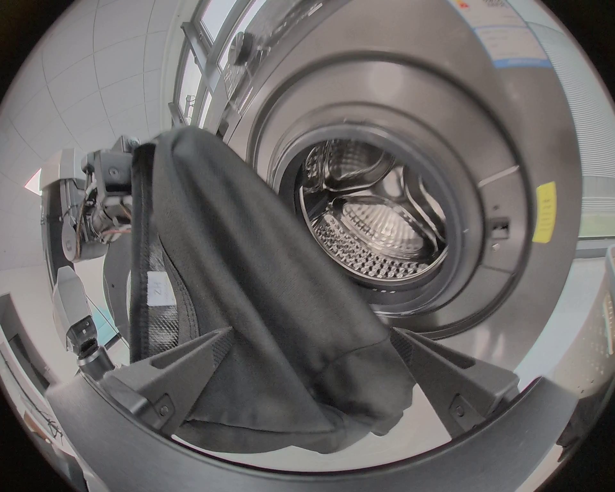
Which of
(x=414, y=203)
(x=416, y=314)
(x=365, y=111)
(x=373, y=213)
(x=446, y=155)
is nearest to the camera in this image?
(x=446, y=155)

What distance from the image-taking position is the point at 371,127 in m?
0.136

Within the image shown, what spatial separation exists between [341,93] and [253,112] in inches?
5.86

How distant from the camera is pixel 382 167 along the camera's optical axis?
39.6cm

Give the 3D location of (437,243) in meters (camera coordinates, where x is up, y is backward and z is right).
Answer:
(0.005, -0.394, 0.362)

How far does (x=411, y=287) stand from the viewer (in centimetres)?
25.9

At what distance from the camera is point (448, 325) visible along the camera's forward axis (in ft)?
0.611

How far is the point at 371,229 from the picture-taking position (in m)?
0.509

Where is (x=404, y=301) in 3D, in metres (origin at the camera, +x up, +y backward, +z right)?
(-0.090, -0.237, 0.154)

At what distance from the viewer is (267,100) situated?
18.0 cm

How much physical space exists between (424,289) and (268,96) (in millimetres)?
350

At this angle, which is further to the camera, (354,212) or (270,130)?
(354,212)

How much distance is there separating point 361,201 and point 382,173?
0.118 meters

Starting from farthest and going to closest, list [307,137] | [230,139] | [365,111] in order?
[230,139], [307,137], [365,111]

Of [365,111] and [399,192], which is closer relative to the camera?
[365,111]

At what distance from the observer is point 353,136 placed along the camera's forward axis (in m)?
0.150

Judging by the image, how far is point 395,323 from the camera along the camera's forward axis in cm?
26.5

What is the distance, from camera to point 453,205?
123 millimetres

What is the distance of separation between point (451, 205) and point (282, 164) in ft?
0.743

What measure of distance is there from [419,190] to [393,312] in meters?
0.310

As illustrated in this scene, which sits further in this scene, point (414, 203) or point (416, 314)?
point (414, 203)

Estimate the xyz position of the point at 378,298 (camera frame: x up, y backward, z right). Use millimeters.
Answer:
(-101, -296, 135)

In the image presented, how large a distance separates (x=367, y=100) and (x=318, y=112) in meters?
0.061
